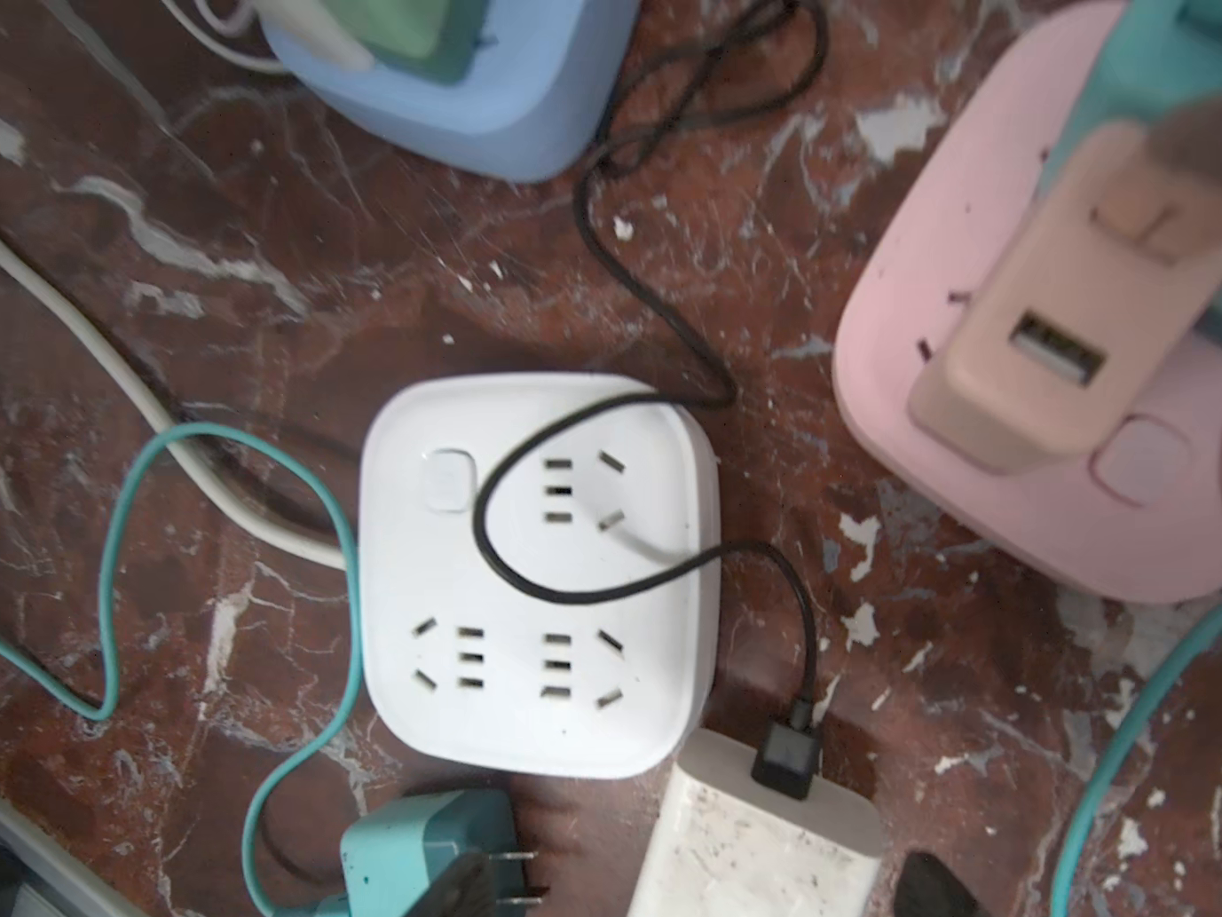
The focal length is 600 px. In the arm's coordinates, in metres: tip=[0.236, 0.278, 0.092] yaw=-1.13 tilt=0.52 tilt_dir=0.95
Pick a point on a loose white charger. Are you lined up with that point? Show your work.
Loose white charger: at (752, 904)
Where the gripper would land: (758, 715)
Error right in the picture ≈ 0.004 m
Error up in the picture ≈ -0.034 m
Picture right, in the arm's axes = (cos(yaw), sin(yaw)) = (cos(-1.13), sin(-1.13)) = (0.427, -0.904)
Picture up, in the arm's axes = (-sin(yaw), cos(yaw)) = (0.904, 0.427)
Move = error right * picture right + error up * picture up = 0.004 * (0.427, -0.904) + (-0.034) * (0.904, 0.427) = (-0.029, -0.018) m
Target = tip + move = (0.236, 0.278) + (-0.029, -0.018) = (0.207, 0.260) m
Length of the move = sqrt((-0.029)^2 + (-0.018)^2) = 0.034 m
Lined up (within 0.02 m)? 0.034 >= 0.02, so no
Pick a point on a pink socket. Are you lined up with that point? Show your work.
Pink socket: at (1148, 543)
Where the gripper would land: (758, 715)
Error right in the picture ≈ 0.085 m
Error up in the picture ≈ 0.047 m
Picture right, in the arm's axes = (cos(yaw), sin(yaw)) = (cos(-1.13), sin(-1.13)) = (0.427, -0.904)
Picture up, in the arm's axes = (-sin(yaw), cos(yaw)) = (0.904, 0.427)
Move = error right * picture right + error up * picture up = 0.085 * (0.427, -0.904) + 0.047 * (0.904, 0.427) = (0.079, -0.057) m
Target = tip + move = (0.236, 0.278) + (0.079, -0.057) = (0.315, 0.221) m
Length of the move = sqrt(0.079^2 + (-0.057)^2) = 0.097 m
Lined up (within 0.02 m)? 0.097 >= 0.02, so no
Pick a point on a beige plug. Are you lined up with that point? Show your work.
Beige plug: at (1046, 313)
Where the gripper would land: (758, 715)
Error right in the picture ≈ 0.053 m
Error up in the picture ≈ 0.079 m
Picture right, in the arm's axes = (cos(yaw), sin(yaw)) = (cos(-1.13), sin(-1.13)) = (0.427, -0.904)
Picture up, in the arm's axes = (-sin(yaw), cos(yaw)) = (0.904, 0.427)
Move = error right * picture right + error up * picture up = 0.053 * (0.427, -0.904) + 0.079 * (0.904, 0.427) = (0.094, -0.014) m
Target = tip + move = (0.236, 0.278) + (0.094, -0.014) = (0.330, 0.264) m
Length of the move = sqrt(0.094^2 + (-0.014)^2) = 0.095 m
Lined up (within 0.02 m)? 0.095 >= 0.02, so no
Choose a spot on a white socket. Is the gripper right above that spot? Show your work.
White socket: at (539, 573)
Where the gripper would land: (758, 715)
Error right in the picture ≈ -0.051 m
Error up in the picture ≈ 0.040 m
Picture right, in the arm's axes = (cos(yaw), sin(yaw)) = (cos(-1.13), sin(-1.13)) = (0.427, -0.904)
Picture up, in the arm's axes = (-sin(yaw), cos(yaw)) = (0.904, 0.427)
Move = error right * picture right + error up * picture up = -0.051 * (0.427, -0.904) + 0.040 * (0.904, 0.427) = (0.014, 0.063) m
Target = tip + move = (0.236, 0.278) + (0.014, 0.063) = (0.250, 0.341) m
Length of the move = sqrt(0.014^2 + 0.063^2) = 0.065 m
Lined up (within 0.02 m)? 0.065 >= 0.02, so no
